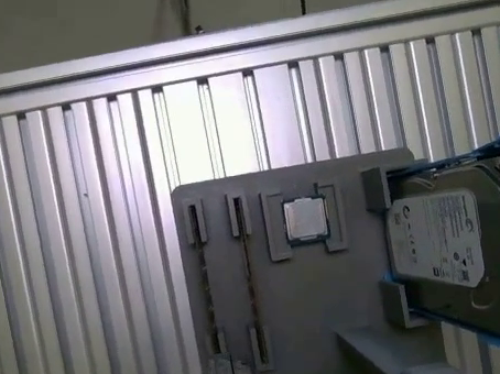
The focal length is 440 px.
What's the small silver chip's width? Tell me briefly.

Somewhere near 3.4 cm.

Estimate depth: the small silver chip. Tell me briefly.

35.1 cm or so.

